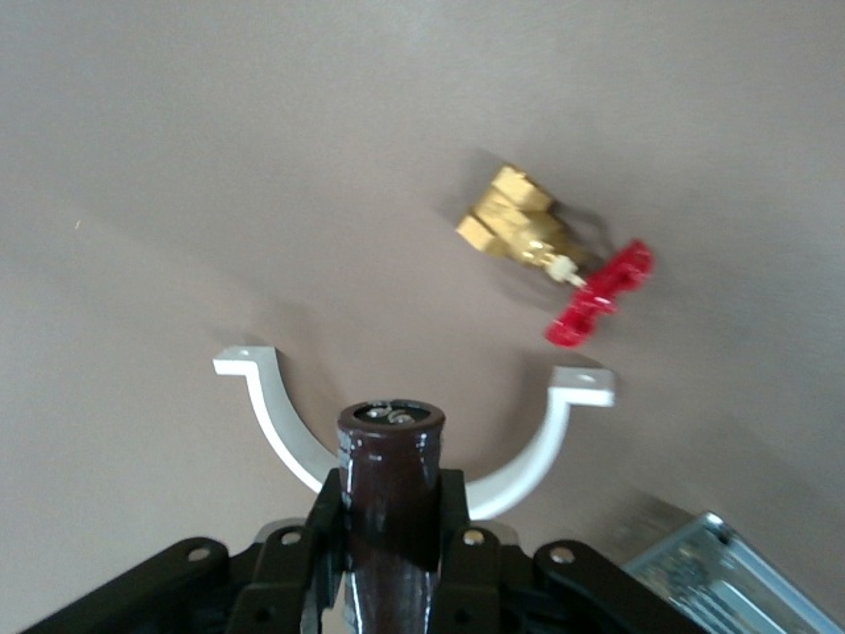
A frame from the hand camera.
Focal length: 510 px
Determine the physical width of the red handle seen at x=626, y=271. Use inches.
=> 0.6 in.
Tell me how far into the scene the brass valve seen at x=511, y=223 sits, measured from the camera. Use inches.
=> 8.1 in.
The red handle seen at x=626, y=271 vs the dark brown capacitor seen at x=388, y=436, which is nearer the lens?
=> The dark brown capacitor.
What does the red handle seen at x=626, y=271 measure lengthwise? Use inches.
=> 2.0 in.
How far is the dark brown capacitor seen at x=388, y=436 located from the brass valve seen at x=511, y=223? Use inches.
=> 4.3 in.
